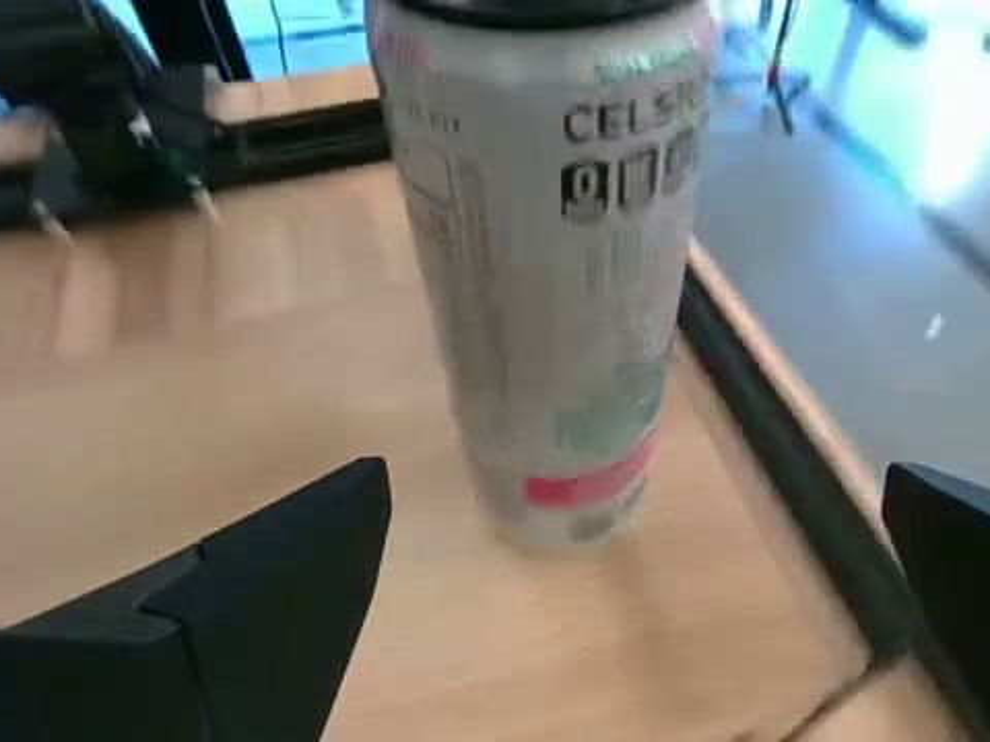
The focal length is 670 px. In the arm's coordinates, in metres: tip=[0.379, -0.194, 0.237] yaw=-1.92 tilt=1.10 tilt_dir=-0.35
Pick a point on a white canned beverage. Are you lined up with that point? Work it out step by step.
White canned beverage: at (543, 93)
Spot straight below the gripper: (627, 682)
Offset right in the picture ≈ -0.017 m
Offset up in the picture ≈ 0.029 m
Picture right, in the arm's axes = (cos(yaw), sin(yaw)) = (cos(-1.92), sin(-1.92)) = (-0.342, -0.940)
Picture up, in the arm's axes = (-sin(yaw), cos(yaw)) = (0.940, -0.342)
Move = offset right × picture right + offset up × picture up = -0.017 × (-0.342, -0.940) + 0.029 × (0.940, -0.342) = (0.033, 0.006) m
New position = tip + move = (0.379, -0.194) + (0.033, 0.006) = (0.412, -0.188) m
Distance to move = √(0.033² + 0.006²) = 0.034 m
Lined up (within 0.02 m)? 0.034 ≥ 0.02, so no
